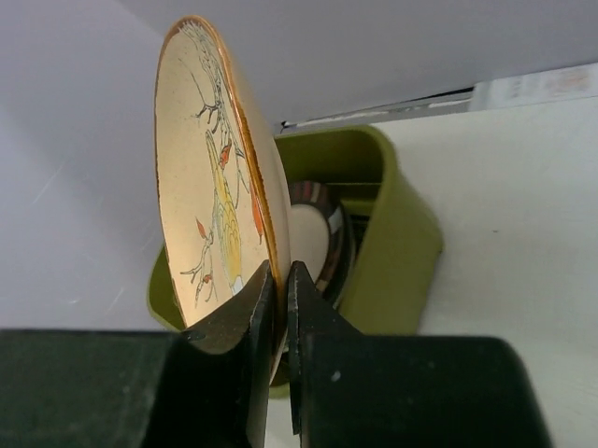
What's the z-distance of the spot at (417, 270) from the camera? 37.9 centimetres
Give me the range from the camera to the spot at (269, 98). 75.4 centimetres
What depth would a depth sensor at the camera report for the spot at (394, 87)? 58.8 centimetres
Identify the one closer to the camera: the spot at (461, 233) or the spot at (174, 411). the spot at (174, 411)
Find the depth of the spot at (478, 195). 43.1 centimetres
